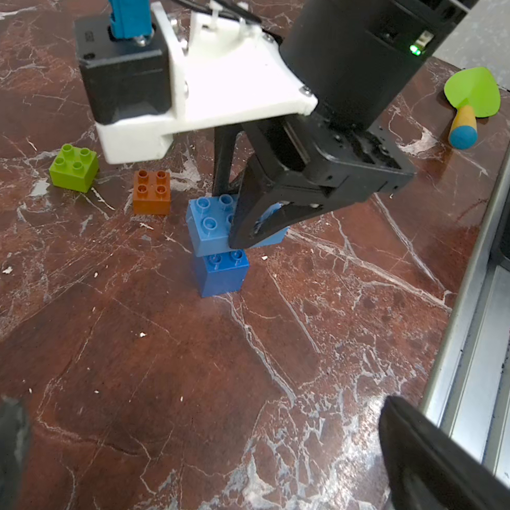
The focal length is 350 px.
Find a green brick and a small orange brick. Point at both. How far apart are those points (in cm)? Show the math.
Green brick: pixel (74, 168), depth ≈ 30.2 cm
Small orange brick: pixel (150, 189), depth ≈ 30.6 cm
Offset across the image ≈ 6.7 cm
Depth offset = 30.6 − 30.2 = 0.4 cm
Total distance = √(offset across the image² + depth offset²) = √(6.7² + 0.4²) = 6.7 cm
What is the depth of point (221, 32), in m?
0.135
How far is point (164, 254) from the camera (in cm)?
29.3
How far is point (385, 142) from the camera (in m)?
0.168
